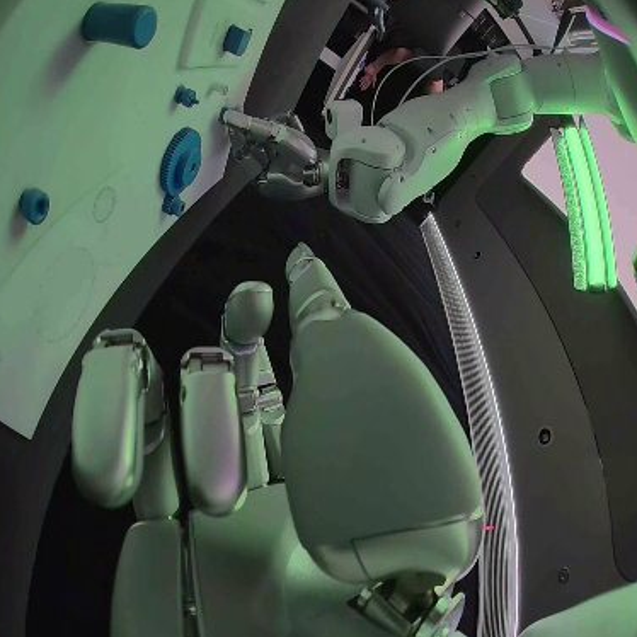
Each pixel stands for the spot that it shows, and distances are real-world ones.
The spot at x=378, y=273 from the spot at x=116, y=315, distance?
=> 133 cm
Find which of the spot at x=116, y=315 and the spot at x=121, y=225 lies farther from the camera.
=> the spot at x=116, y=315
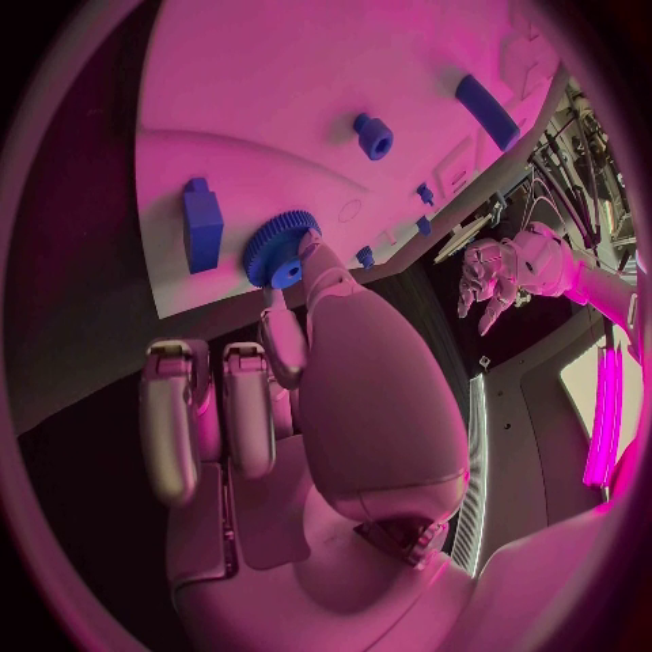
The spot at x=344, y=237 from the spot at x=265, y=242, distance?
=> 10 cm
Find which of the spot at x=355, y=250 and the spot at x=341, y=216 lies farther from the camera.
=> the spot at x=355, y=250
